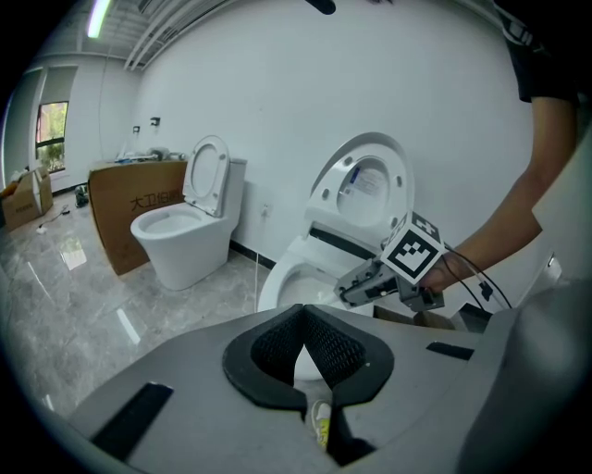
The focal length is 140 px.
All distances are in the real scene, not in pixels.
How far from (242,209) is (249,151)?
40.2 centimetres

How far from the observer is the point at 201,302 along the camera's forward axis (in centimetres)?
64.5

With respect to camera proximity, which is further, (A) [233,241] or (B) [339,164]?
(A) [233,241]

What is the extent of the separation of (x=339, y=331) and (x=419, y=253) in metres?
0.160

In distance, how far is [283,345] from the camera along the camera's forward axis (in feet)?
0.255

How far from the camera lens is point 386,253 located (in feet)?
0.579

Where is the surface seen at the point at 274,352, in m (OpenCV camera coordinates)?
(-0.016, 0.071, 0.070)

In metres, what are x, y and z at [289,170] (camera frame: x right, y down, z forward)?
(-0.062, -0.371, 0.760)

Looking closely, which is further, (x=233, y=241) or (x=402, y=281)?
(x=233, y=241)

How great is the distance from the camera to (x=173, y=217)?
0.691 m

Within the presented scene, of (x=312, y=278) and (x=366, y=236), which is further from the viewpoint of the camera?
(x=312, y=278)

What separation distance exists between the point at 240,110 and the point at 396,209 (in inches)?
43.33

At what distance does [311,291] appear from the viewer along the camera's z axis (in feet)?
2.057

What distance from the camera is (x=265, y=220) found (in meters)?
0.921

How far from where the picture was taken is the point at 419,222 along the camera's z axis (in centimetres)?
16.2

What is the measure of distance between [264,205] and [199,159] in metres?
0.496

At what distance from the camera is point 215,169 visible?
62.6cm

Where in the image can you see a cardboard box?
(125, 208)
